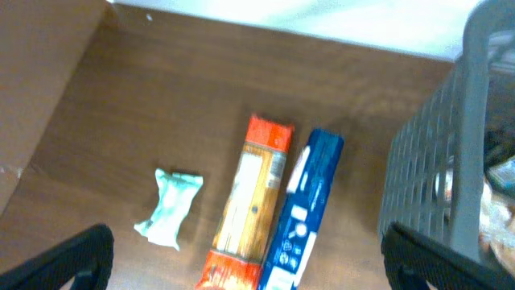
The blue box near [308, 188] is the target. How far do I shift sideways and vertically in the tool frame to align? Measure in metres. The alignment correction needed for the blue box near [308, 188] in gripper coordinates is 0.076 m to the right and 0.159 m down.
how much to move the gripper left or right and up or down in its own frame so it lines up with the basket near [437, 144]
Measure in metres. The sideways and vertical offset from the gripper's axis to the basket near [437, 144] is 0.179 m to the right and 0.041 m down.
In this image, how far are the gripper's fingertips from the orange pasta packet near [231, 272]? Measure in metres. 0.341 m, roughly.
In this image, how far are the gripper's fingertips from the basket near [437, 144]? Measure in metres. 0.246 m, roughly.
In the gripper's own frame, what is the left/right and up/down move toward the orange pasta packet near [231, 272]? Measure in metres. The sideways and vertical offset from the gripper's axis to the orange pasta packet near [231, 272] is 0.040 m to the left and 0.274 m down.
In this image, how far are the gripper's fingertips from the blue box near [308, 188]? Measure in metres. 0.308 m, roughly.
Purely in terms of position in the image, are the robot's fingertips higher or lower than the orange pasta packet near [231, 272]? The robot's fingertips are higher in the image.
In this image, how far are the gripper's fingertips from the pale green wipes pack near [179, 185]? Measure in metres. 0.376 m, roughly.
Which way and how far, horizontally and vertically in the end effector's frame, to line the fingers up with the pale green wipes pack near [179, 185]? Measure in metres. The gripper should go 0.133 m to the left and 0.185 m down.
